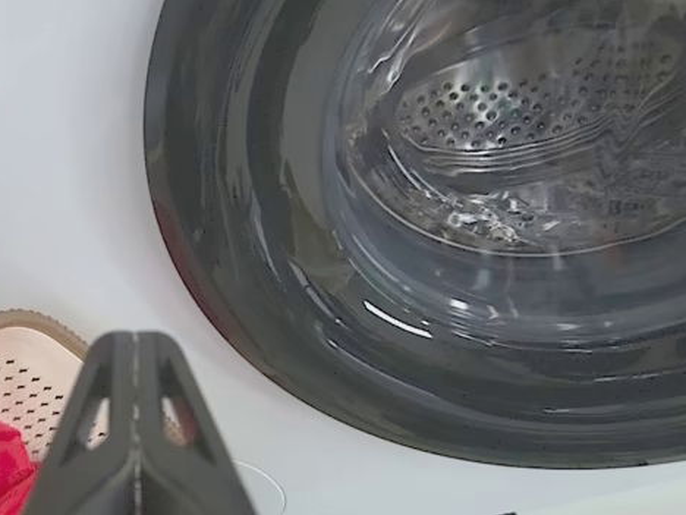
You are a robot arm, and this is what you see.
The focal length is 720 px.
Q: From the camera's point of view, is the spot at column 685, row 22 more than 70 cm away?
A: No
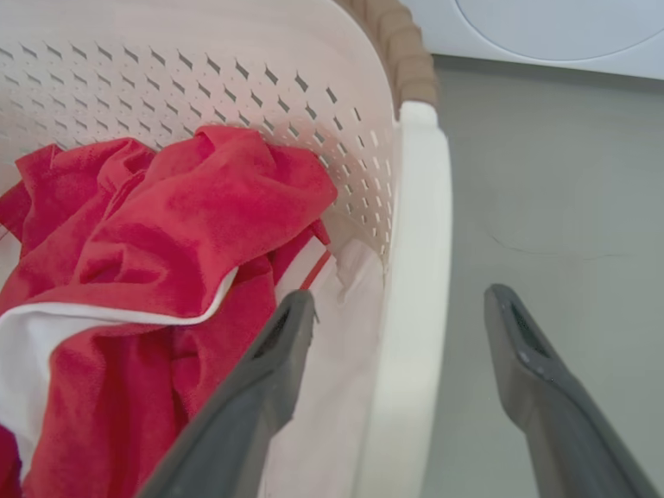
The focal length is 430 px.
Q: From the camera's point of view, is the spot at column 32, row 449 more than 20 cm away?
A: No
